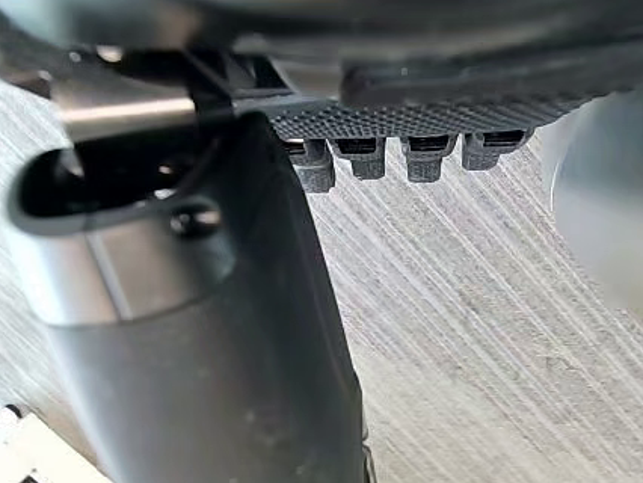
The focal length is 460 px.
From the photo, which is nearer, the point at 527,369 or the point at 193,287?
the point at 193,287

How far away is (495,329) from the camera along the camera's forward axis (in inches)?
27.52

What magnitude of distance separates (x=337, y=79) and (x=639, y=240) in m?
0.05

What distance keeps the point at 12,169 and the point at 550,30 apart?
1.12 metres

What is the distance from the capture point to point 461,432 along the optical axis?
0.81 m

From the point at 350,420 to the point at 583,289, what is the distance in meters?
0.67

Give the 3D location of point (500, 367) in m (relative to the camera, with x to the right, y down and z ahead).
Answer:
(0.298, 0.213, 0.721)

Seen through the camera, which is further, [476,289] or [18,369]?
[18,369]

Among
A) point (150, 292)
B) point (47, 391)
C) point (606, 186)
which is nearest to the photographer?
point (150, 292)

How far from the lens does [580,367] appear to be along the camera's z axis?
2.172ft

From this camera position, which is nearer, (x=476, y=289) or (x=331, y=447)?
(x=331, y=447)

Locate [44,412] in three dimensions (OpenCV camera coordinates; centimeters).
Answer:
(-73.4, 46.4, 132.9)

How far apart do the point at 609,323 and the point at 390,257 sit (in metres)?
0.35

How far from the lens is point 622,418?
0.67 meters

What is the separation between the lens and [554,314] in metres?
0.65

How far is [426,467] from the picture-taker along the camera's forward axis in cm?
87.2

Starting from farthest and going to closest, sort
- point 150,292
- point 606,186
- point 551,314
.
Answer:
point 551,314
point 606,186
point 150,292

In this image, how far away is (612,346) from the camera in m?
0.63

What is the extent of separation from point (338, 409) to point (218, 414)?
18 mm

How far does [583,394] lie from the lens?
677 millimetres

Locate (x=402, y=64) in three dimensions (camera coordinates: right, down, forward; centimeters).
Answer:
(0.9, -1.9, 4.9)

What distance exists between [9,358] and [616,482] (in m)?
1.41

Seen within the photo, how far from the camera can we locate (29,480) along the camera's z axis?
1250 mm
